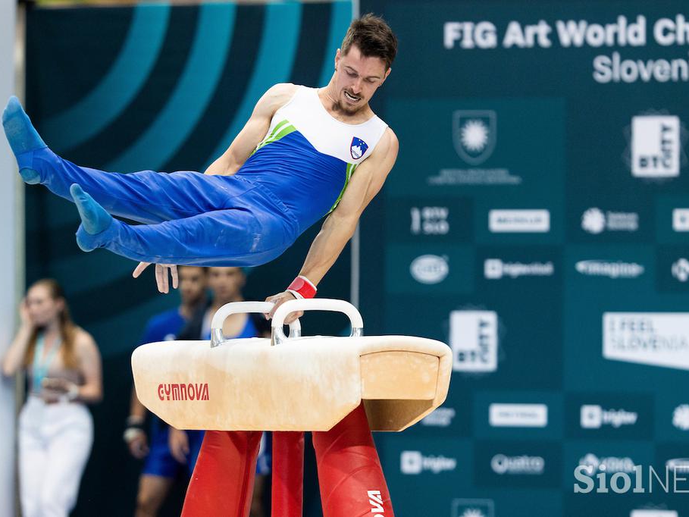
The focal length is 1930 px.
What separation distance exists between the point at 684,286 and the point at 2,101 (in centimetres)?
476

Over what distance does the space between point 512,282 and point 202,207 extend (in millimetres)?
6432

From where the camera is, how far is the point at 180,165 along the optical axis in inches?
536

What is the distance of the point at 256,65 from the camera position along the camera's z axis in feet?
44.1

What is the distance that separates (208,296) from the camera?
13.0 m

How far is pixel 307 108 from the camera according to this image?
275 inches

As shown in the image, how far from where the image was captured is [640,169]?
12372mm

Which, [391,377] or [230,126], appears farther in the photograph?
[230,126]

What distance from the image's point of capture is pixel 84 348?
12.9 m

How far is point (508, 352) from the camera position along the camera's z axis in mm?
12447

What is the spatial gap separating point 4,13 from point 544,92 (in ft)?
12.3

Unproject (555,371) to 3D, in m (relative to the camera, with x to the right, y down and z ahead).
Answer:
(1.35, 0.72, 12.36)

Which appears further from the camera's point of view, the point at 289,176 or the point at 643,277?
the point at 643,277

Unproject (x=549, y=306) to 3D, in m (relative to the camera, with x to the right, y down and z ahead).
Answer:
(1.32, 0.31, 12.43)

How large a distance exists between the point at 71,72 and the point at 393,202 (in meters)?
2.77

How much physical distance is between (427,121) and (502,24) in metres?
0.80

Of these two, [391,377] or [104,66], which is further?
[104,66]

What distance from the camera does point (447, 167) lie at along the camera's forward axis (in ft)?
41.3

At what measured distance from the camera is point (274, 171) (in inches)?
263

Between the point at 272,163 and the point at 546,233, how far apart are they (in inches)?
231

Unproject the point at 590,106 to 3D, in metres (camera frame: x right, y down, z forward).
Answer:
(1.58, -0.98, 12.47)
